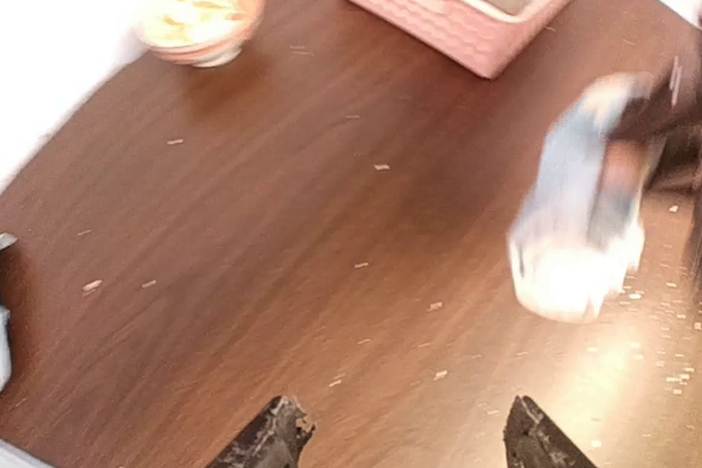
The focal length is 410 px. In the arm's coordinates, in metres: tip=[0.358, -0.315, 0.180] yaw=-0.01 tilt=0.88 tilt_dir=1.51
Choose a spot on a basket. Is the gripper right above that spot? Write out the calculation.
Basket: at (465, 10)
Spot straight below the gripper: (384, 405)
Error right in the image ≈ 0.056 m
Error up in the image ≈ 0.283 m
Image right, in the arm's axes = (cos(yaw), sin(yaw)) = (cos(-0.01), sin(-0.01)) = (1.000, -0.010)
Image up, in the arm's axes = (-sin(yaw), cos(yaw)) = (0.010, 1.000)
Move = error right · image right + error up · image up = 0.056 · (1.000, -0.010) + 0.283 · (0.010, 1.000) = (0.059, 0.282) m
New position = tip + move = (0.358, -0.315) + (0.059, 0.282) = (0.417, -0.033) m
Distance to move = √(0.059² + 0.282²) = 0.288 m
Lined up (within 0.02 m)? 0.288 ≥ 0.02, so no
